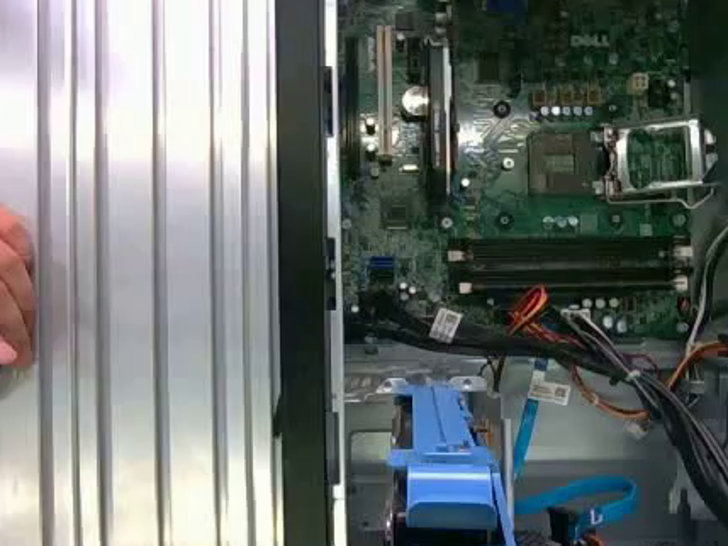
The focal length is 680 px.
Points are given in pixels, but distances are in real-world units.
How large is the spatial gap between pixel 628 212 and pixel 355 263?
0.611 ft

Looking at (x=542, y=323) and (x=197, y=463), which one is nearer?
(x=542, y=323)

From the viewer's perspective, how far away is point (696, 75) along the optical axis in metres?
0.444

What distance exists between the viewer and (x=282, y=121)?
0.972ft

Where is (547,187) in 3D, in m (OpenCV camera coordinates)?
(0.122, -0.057, 0.447)

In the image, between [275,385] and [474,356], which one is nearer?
[474,356]

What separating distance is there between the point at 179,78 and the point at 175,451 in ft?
0.849

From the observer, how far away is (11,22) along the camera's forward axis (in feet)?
1.595

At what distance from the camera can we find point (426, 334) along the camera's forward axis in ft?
1.244

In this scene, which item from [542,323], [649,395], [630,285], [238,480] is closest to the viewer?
[649,395]

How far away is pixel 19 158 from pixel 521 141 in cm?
34.5

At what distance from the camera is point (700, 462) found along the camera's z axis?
0.335 metres

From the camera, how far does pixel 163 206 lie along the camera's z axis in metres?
0.476

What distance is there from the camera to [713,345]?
0.414m

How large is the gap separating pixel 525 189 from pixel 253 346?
0.699 ft

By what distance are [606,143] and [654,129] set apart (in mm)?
34

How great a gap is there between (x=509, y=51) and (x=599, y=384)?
0.233m

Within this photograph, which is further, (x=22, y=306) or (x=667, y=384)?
(x=22, y=306)

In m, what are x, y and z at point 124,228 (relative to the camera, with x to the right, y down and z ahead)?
(-0.165, -0.031, 0.476)

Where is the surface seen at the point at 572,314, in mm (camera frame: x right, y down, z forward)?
(131, 26, 416)

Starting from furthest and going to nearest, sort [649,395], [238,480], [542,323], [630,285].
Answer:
[238,480] → [630,285] → [542,323] → [649,395]

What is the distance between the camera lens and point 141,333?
1.545 feet

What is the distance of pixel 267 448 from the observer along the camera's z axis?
0.462m
